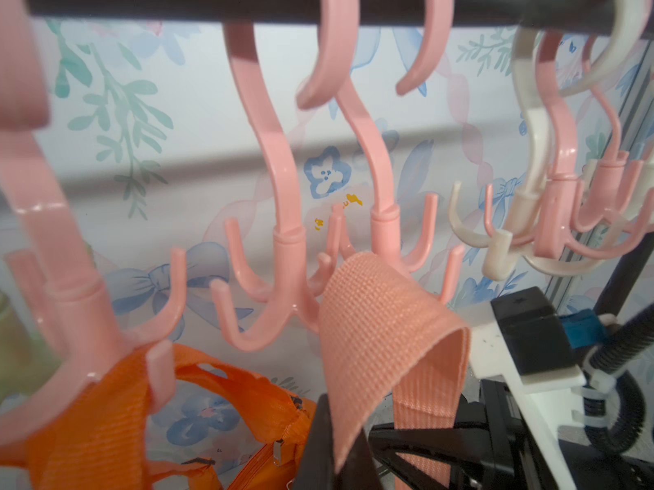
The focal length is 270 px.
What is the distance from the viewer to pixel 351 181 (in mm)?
367

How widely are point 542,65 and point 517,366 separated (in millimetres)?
131

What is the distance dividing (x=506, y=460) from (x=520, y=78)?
0.187m

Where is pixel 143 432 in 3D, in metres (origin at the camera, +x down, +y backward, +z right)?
(0.050, -0.079, -0.052)

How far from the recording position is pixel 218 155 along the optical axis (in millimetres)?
296

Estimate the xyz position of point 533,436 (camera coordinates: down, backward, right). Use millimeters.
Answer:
(97, -142, 112)

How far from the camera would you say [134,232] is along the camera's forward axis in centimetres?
29.4

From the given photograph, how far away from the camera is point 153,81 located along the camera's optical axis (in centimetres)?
25.4

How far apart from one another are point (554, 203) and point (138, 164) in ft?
1.078

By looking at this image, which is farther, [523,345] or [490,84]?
[490,84]

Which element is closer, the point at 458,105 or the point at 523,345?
the point at 523,345

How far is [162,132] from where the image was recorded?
27.0 centimetres

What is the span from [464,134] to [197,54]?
1.152 feet

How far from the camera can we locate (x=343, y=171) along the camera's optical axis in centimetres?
35.7

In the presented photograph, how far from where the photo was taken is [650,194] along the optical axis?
17.9 centimetres

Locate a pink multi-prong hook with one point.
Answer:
[383,229]

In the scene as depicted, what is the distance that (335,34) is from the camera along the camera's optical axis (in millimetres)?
70

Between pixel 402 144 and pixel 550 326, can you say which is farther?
pixel 402 144
